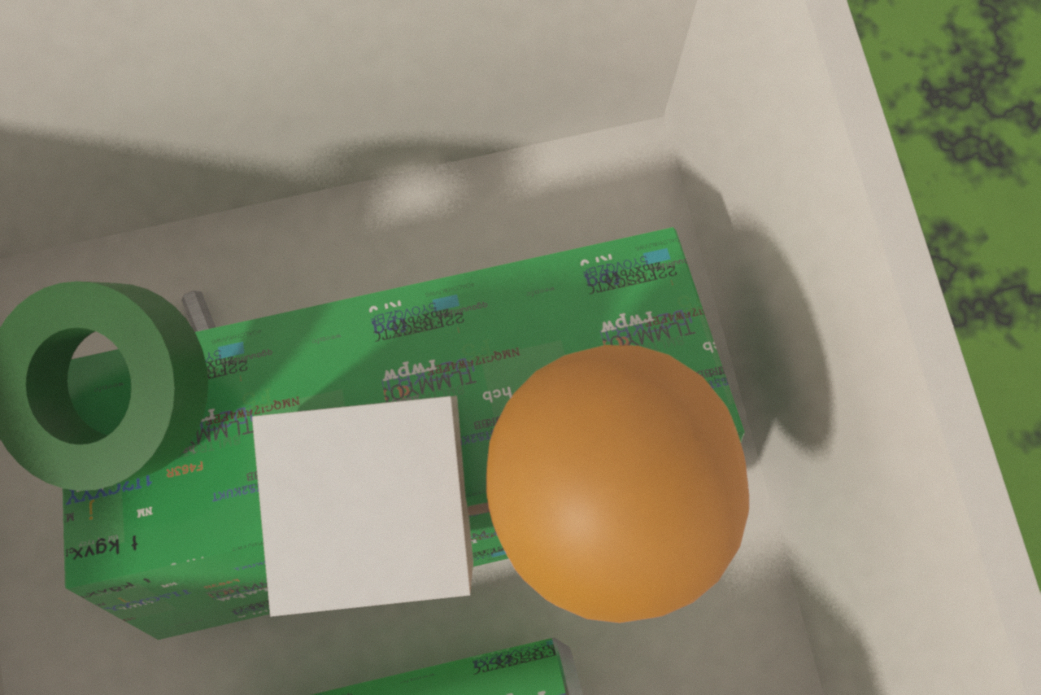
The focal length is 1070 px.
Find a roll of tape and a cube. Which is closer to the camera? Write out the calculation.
Roll of tape: at (48, 404), depth: about 30.4 cm
Cube: at (363, 505), depth: about 26.7 cm
Comparison: 26.7 < 30.4
Answer: cube
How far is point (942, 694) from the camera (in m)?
0.263
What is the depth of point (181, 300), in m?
0.406
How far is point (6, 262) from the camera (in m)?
0.414
